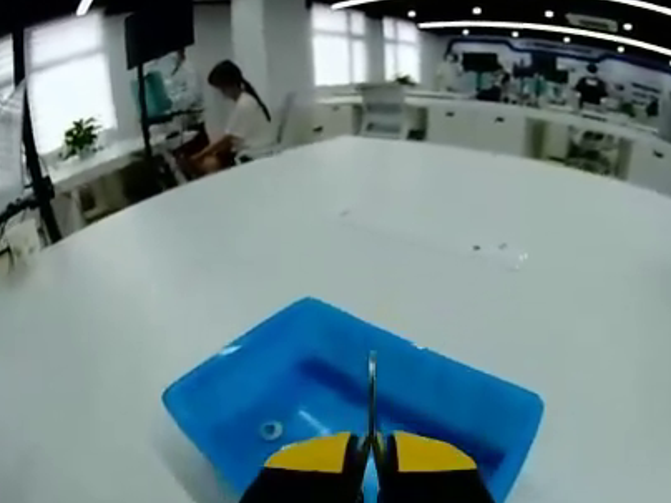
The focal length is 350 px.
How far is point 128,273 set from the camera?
405mm

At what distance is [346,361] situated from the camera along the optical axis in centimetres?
22.2

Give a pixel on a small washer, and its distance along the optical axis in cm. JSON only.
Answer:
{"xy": [271, 430], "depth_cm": 19.6}

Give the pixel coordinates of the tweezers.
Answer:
[372, 395]

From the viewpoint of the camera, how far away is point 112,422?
0.20 meters

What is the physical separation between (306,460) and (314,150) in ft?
3.06

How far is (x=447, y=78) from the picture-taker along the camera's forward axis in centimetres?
508.8

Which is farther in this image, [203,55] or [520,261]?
[203,55]

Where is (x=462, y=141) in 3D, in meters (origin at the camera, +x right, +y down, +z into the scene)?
(0.935, -0.831, 2.421)

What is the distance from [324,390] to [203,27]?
521.4 centimetres

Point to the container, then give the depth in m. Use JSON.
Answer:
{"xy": [329, 395], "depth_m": 0.219}

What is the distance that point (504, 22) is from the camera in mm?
4410

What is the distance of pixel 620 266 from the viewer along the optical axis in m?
0.32

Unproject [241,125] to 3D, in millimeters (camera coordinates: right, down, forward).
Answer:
(-592, -781, 2035)

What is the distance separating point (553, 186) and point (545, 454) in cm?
57.1

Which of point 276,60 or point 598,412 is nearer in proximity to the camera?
point 598,412

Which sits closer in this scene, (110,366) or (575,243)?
(110,366)

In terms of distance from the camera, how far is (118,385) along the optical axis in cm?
23.5

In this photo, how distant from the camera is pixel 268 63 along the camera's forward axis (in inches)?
145.43

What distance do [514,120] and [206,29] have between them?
418.1 cm
